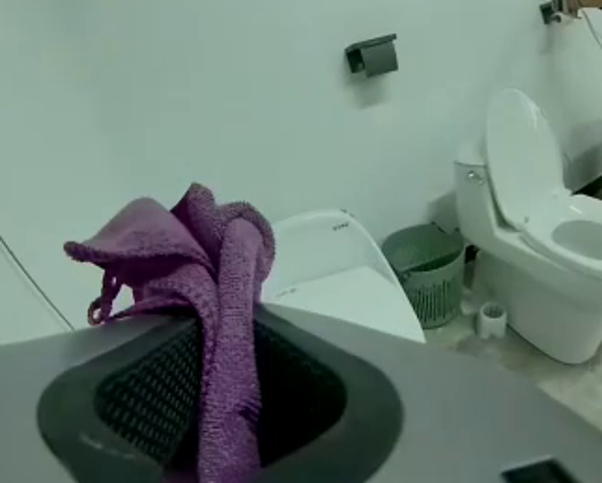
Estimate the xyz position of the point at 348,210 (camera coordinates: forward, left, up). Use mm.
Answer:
(1249, -206, 128)

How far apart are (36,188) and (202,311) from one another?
0.81 meters

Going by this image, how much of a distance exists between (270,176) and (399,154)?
0.55 meters

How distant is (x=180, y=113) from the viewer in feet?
3.15

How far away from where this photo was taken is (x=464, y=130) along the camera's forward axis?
1.17 metres

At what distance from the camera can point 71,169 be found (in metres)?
0.69

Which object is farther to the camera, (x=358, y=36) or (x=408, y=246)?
(x=408, y=246)

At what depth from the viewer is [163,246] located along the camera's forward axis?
100 mm

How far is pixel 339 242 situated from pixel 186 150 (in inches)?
27.22

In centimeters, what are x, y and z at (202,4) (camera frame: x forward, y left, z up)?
(78.3, 33.7, 89.7)

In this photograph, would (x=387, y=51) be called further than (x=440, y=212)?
No

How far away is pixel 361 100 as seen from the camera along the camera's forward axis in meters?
1.05

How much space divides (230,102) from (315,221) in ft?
1.86

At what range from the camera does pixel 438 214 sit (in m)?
1.32

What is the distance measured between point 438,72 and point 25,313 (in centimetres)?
161.0

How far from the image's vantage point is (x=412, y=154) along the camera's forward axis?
118.0 cm

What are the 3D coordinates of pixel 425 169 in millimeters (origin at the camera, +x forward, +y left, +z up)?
(1217, -552, 287)

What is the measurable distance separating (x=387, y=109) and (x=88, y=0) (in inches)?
54.05

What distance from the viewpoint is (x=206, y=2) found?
782 millimetres

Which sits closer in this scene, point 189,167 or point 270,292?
point 270,292

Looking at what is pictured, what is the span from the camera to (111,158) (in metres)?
0.94
